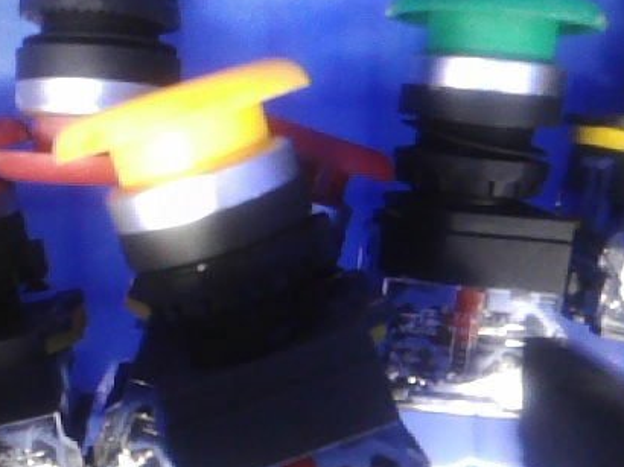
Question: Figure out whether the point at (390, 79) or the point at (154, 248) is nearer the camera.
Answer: point at (154, 248)

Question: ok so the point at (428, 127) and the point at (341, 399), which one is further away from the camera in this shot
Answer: point at (428, 127)

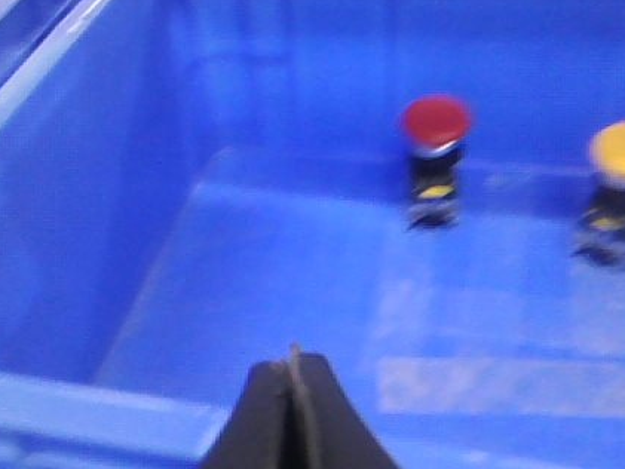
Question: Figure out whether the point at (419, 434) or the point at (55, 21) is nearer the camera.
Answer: point at (419, 434)

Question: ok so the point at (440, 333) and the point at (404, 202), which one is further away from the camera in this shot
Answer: point at (404, 202)

